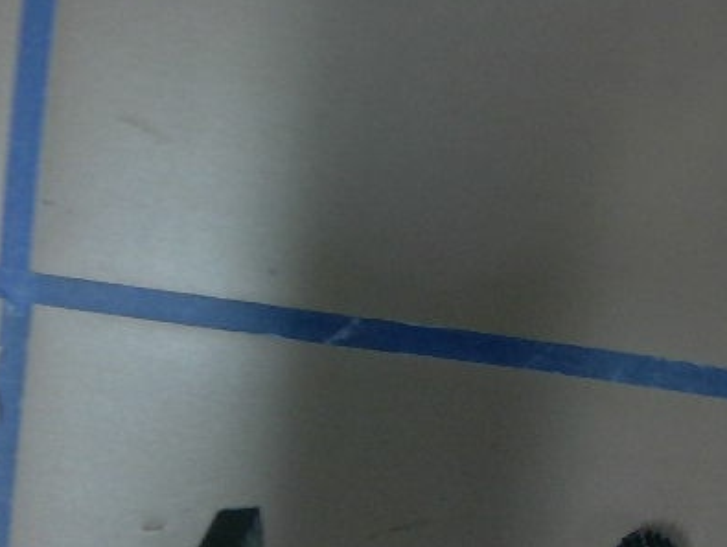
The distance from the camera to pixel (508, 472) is 27.5 centimeters.
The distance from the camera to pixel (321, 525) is 28.6 centimeters.
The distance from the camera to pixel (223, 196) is 26.9 centimeters.
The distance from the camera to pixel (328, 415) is 27.8 centimeters.
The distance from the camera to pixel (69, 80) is 26.7 centimeters.
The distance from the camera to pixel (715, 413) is 26.4 centimeters.
